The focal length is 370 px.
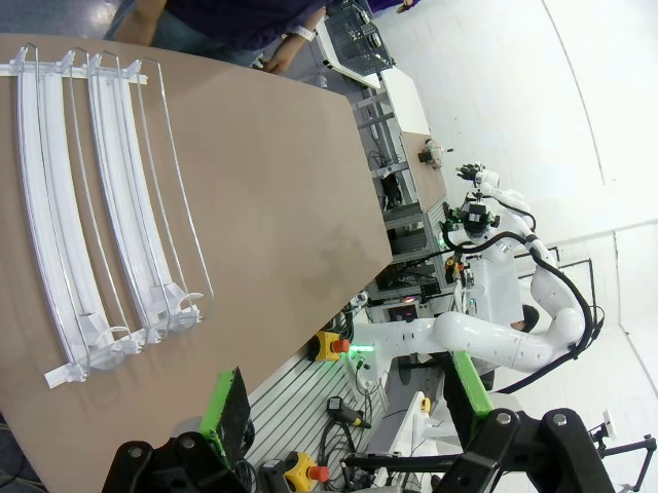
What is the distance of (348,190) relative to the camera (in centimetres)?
106.8

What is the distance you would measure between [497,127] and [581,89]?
3.815 feet

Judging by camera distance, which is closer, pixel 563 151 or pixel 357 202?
pixel 357 202

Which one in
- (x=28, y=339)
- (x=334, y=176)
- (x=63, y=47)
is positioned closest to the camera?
(x=28, y=339)

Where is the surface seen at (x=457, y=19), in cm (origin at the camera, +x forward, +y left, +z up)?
(374.4, -150.0, 306.9)

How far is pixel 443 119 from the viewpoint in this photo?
4160mm

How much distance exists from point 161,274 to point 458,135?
4322mm

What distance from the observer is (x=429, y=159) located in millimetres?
2933

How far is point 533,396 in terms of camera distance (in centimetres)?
314.5

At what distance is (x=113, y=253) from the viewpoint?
15.93 inches

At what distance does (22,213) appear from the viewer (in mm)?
298

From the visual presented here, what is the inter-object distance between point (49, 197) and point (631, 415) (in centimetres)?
373.6

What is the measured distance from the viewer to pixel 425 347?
1.055m

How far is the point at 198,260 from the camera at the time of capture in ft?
1.758

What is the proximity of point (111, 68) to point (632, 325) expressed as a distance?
4954 mm

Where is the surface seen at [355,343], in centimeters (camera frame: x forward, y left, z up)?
(115.8, -6.0, -24.7)

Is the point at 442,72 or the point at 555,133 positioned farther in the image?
the point at 442,72
